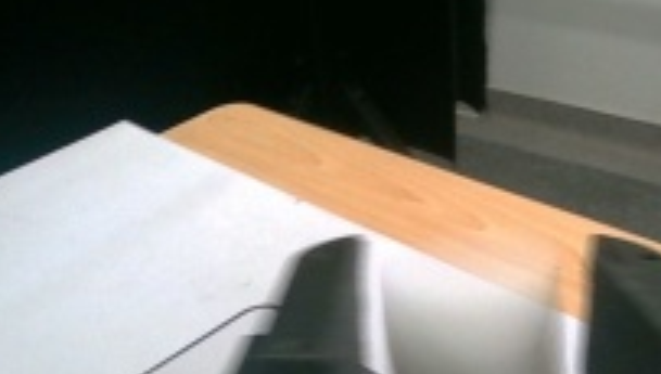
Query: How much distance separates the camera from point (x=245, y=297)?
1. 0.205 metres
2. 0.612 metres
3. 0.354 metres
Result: 3. 0.354 metres
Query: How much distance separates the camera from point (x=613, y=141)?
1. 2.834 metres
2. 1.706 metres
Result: 2. 1.706 metres
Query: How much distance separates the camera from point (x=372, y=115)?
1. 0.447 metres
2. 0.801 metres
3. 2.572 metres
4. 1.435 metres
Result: 4. 1.435 metres
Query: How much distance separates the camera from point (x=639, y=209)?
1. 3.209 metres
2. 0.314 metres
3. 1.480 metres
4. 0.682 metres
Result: 3. 1.480 metres
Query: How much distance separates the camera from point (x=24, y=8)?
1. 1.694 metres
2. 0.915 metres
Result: 2. 0.915 metres
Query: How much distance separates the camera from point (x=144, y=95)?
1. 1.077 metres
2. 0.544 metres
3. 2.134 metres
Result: 1. 1.077 metres
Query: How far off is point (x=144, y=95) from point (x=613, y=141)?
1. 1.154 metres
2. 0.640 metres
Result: 1. 1.154 metres
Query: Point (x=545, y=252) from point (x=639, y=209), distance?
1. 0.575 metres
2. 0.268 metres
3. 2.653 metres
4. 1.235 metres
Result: 4. 1.235 metres
